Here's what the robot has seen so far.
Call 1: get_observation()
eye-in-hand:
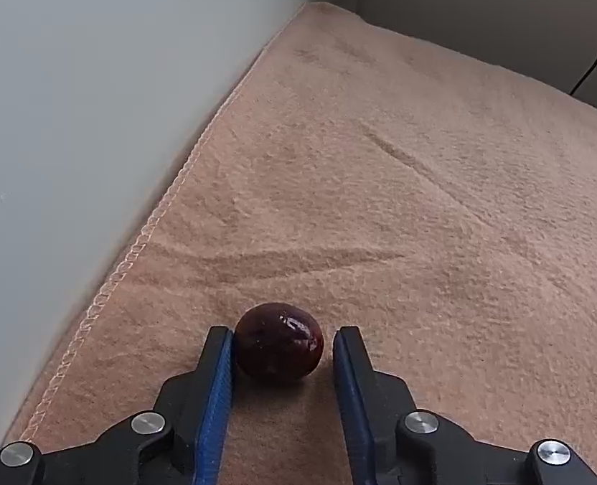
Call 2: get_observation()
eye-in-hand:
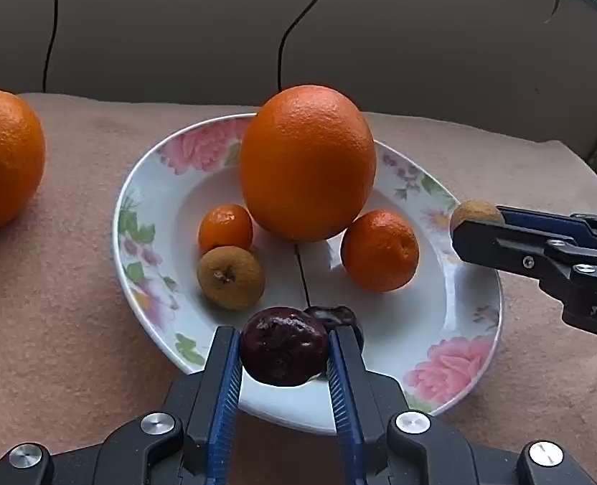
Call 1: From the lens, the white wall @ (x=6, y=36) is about 57 mm away.
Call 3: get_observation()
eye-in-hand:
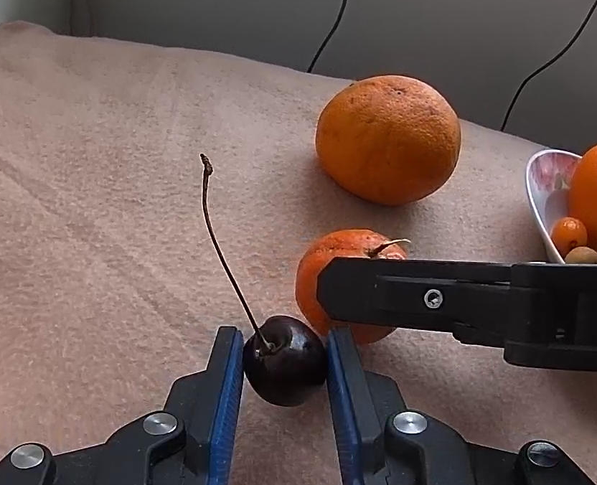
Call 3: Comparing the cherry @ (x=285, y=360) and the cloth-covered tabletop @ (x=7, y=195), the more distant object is the cloth-covered tabletop.
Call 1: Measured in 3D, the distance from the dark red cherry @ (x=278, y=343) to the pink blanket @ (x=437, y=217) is 91 mm.
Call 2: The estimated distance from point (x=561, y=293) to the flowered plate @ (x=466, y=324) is 61 mm.
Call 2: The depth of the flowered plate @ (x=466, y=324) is 184 mm.
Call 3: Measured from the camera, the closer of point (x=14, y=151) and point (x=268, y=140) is point (x=14, y=151).
